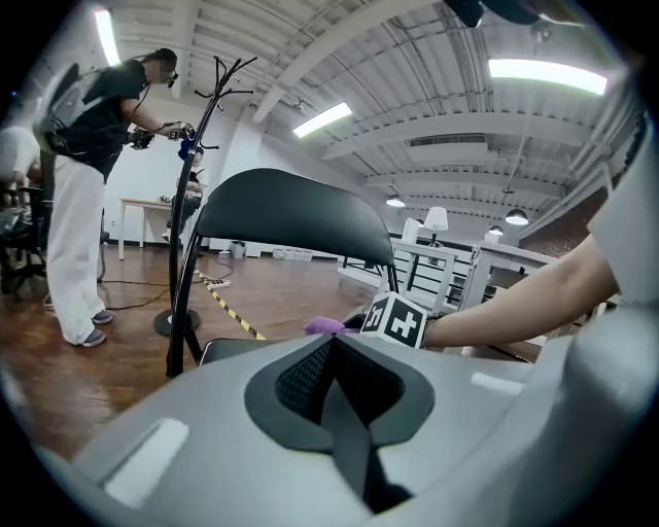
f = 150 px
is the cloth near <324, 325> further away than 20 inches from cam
No.
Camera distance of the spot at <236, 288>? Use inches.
54.9 inches from the camera.
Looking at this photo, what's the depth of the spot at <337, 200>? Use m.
About 0.366 meters.
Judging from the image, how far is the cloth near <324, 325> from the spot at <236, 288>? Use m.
Around 1.428 meters.
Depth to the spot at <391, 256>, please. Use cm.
38.3 centimeters, roughly.
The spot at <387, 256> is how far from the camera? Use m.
It's roughly 0.379 meters from the lens.
